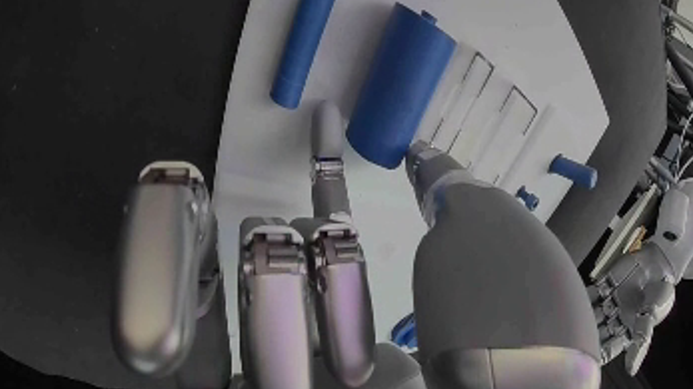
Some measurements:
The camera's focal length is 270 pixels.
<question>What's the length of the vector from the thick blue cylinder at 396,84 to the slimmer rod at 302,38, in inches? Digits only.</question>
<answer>1.7</answer>
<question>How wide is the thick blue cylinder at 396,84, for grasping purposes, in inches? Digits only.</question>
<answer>1.1</answer>
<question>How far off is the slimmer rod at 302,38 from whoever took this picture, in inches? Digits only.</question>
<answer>4.0</answer>
